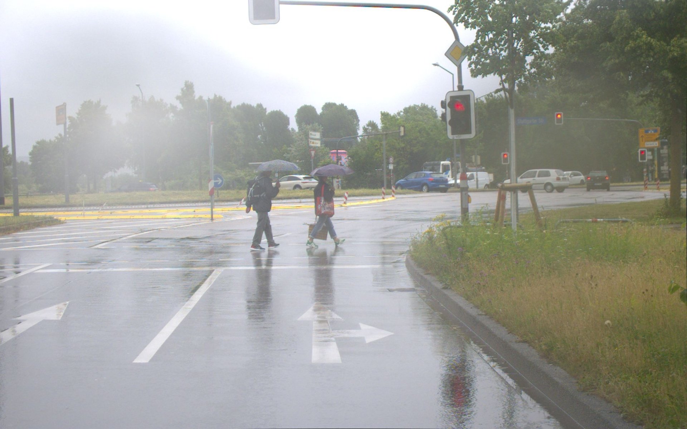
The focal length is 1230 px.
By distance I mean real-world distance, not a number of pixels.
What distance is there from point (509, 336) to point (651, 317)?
1.27 meters

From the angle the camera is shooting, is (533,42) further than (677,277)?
Yes

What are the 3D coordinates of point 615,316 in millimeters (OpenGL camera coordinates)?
(2315, -896, -10345)

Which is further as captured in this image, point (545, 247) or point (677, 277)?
point (545, 247)

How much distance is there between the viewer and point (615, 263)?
14.9m

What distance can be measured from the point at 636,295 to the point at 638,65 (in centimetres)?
2119

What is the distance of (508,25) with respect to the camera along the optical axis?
17603mm

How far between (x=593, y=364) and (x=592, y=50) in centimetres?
2470

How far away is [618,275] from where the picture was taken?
13814mm

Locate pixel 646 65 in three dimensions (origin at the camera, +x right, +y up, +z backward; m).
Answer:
(7.75, 3.65, -31.16)

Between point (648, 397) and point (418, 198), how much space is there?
181 ft

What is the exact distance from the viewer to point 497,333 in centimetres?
1108

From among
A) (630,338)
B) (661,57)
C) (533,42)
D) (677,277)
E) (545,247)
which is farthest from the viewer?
(661,57)

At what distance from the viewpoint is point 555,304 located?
12.1m

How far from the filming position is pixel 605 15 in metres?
34.3

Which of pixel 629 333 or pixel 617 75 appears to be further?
pixel 617 75

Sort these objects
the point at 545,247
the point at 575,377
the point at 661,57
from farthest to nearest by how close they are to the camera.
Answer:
the point at 661,57 → the point at 545,247 → the point at 575,377

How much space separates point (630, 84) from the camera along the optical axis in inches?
1485

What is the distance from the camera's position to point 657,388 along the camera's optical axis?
739 centimetres

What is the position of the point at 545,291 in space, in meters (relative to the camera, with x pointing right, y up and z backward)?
(2.21, -0.88, -13.23)

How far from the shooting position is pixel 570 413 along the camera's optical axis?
793cm

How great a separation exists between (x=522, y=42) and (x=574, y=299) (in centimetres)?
709

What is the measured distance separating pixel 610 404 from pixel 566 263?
24.3 feet
